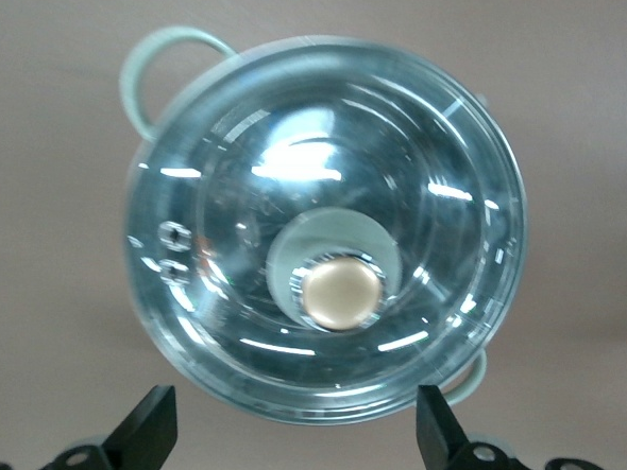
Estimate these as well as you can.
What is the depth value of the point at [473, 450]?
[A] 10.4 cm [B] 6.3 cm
[A]
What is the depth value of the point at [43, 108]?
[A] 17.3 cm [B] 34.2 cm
[B]
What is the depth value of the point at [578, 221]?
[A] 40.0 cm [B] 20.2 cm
[A]
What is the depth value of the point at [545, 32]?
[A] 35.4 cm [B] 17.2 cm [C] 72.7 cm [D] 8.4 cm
[A]
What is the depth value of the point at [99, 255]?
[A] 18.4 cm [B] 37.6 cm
[B]
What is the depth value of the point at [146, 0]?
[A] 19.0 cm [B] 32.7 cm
[B]
